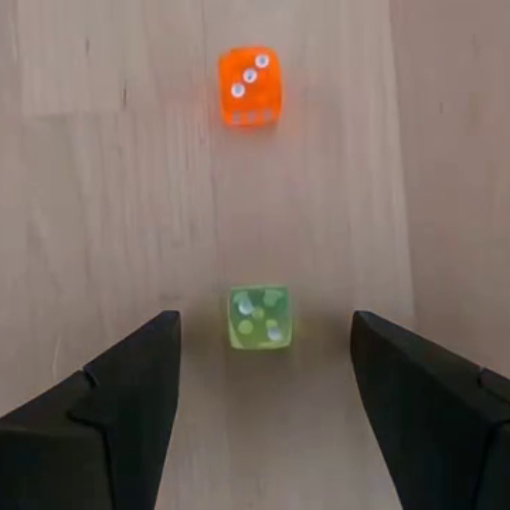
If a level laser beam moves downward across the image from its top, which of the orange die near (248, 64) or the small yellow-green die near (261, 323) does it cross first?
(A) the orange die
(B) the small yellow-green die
(A) the orange die
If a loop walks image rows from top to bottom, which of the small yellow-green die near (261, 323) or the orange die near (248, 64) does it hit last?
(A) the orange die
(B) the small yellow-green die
(B) the small yellow-green die
